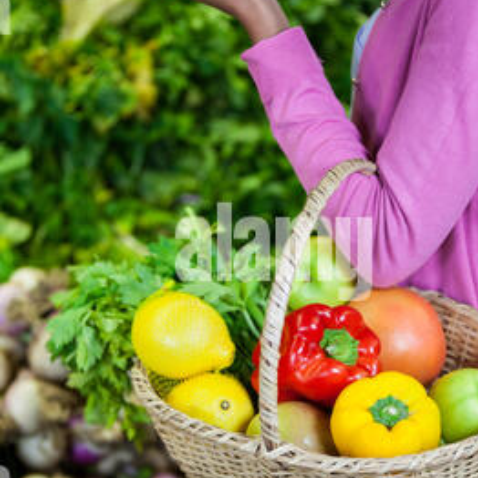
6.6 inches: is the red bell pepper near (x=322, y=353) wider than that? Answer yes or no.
no
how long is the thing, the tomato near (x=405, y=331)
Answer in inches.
approx. 3.7 inches
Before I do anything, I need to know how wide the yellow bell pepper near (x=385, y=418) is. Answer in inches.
approx. 3.3 inches
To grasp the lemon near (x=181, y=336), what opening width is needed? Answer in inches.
approx. 2.8 inches
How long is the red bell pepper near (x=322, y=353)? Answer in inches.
approx. 4.2 inches
